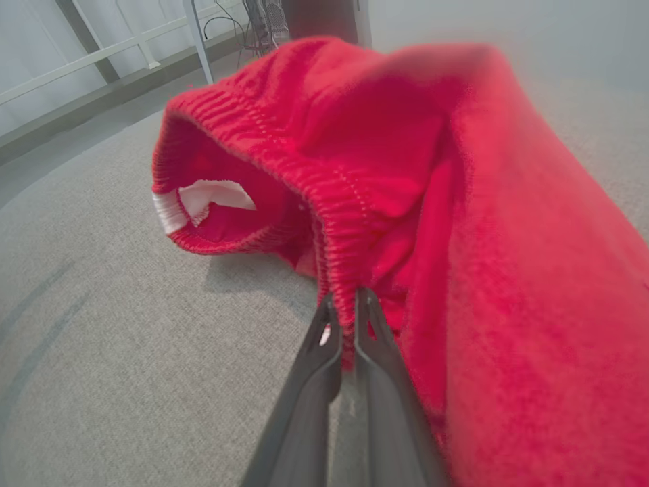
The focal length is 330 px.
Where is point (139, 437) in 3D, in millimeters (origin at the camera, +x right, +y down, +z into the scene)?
(-71, 74, 124)

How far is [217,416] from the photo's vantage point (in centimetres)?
12.2

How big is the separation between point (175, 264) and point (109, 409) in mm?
79

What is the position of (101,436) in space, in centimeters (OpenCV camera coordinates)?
(-8.8, 7.6, 12.8)

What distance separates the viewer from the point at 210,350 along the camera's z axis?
0.144m

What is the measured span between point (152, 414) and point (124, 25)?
1.993 metres

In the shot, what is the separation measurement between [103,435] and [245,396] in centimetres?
6.0

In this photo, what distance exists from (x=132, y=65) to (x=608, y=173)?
201.8cm

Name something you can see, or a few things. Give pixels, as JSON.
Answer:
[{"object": "garment", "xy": [385, 202]}]

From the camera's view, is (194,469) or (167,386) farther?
(167,386)

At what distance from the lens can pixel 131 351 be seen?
0.507ft

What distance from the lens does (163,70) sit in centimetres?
170.4

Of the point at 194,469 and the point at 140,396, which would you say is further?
the point at 140,396

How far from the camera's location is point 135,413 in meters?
0.132

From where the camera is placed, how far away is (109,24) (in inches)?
61.87

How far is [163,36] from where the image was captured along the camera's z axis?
1.693 meters

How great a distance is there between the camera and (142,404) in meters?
0.134
